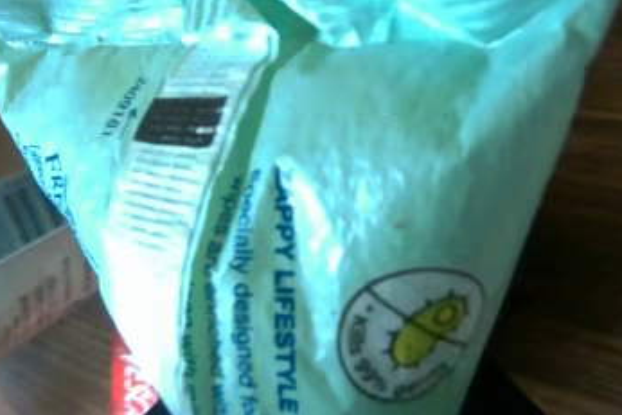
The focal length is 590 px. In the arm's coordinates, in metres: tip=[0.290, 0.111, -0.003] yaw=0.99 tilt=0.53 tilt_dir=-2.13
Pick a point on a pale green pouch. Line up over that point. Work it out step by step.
Pale green pouch: pixel (288, 112)
Where the gripper would land: (381, 317)
Error right in the picture ≈ 0.001 m
Error up in the picture ≈ 0.049 m
Picture right, in the arm's axes = (cos(yaw), sin(yaw)) = (cos(0.99), sin(0.99)) = (0.549, 0.836)
Picture up, in the arm's axes = (-sin(yaw), cos(yaw)) = (-0.836, 0.549)
Move = error right × picture right + error up × picture up = 0.001 × (0.549, 0.836) + 0.049 × (-0.836, 0.549) = (-0.040, 0.028) m
Goal = tip + move = (0.290, 0.111) + (-0.040, 0.028) = (0.250, 0.139) m
Length of the move = √((-0.040)² + 0.028²) = 0.049 m
Lined up already (within 0.02 m)? 0.049 ≥ 0.02, so no
